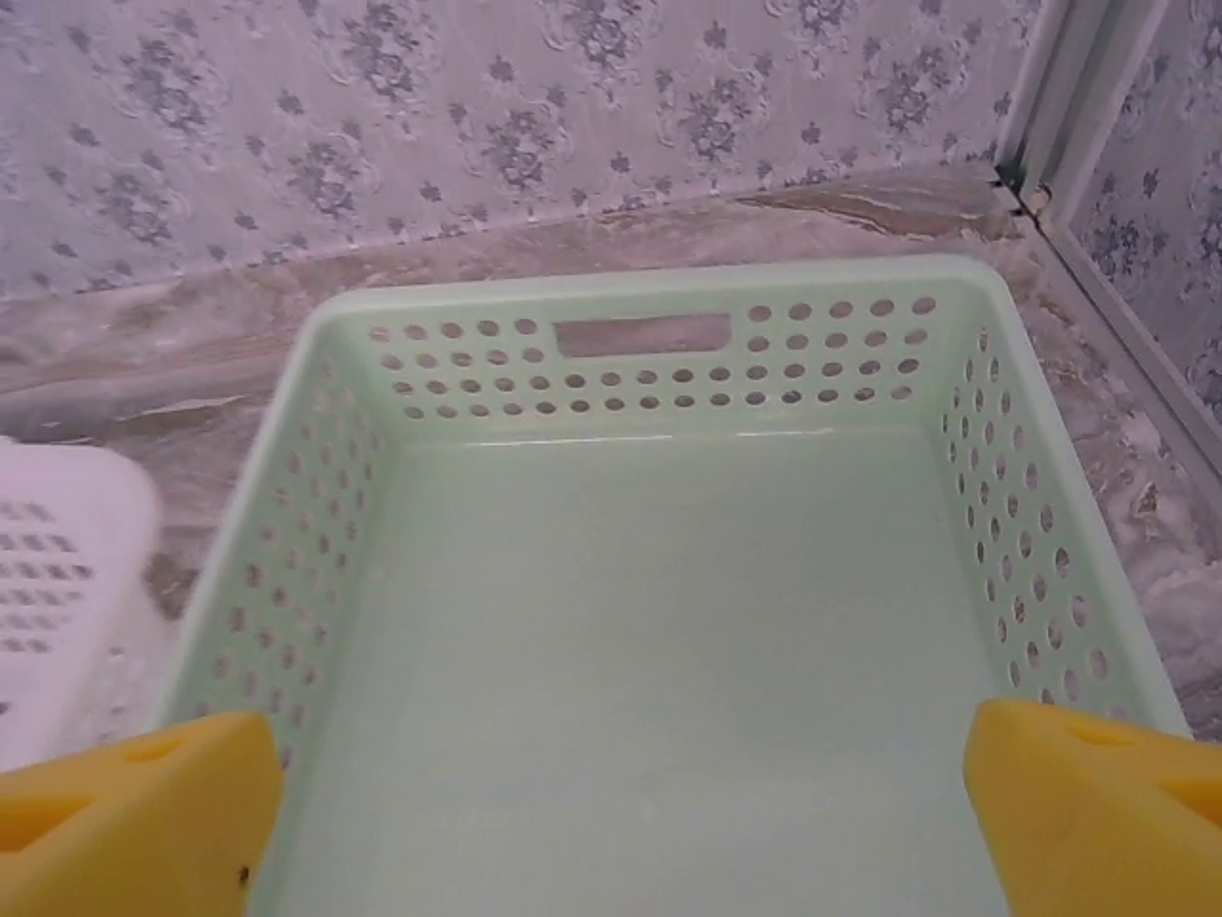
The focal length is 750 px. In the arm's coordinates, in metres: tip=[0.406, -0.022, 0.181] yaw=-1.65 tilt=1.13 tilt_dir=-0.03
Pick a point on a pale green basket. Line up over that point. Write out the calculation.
Pale green basket: pixel (652, 283)
Spot straight below the gripper: below the picture
Error right in the picture ≈ 0.007 m
Error up in the picture ≈ 0.192 m
Picture right, in the arm's axes = (cos(yaw), sin(yaw)) = (cos(-1.65), sin(-1.65)) = (-0.079, -0.997)
Picture up, in the arm's axes = (-sin(yaw), cos(yaw)) = (0.997, -0.079)
Move = error right × picture right + error up × picture up = 0.007 × (-0.079, -0.997) + 0.192 × (0.997, -0.079) = (0.191, -0.022) m
Target = tip + move = (0.406, -0.022) + (0.191, -0.022) = (0.597, -0.044) m
Length of the move = √(0.191² + (-0.022)²) = 0.192 m
Lined up before the move (within 0.02 m)? 0.192 ≥ 0.02, so no
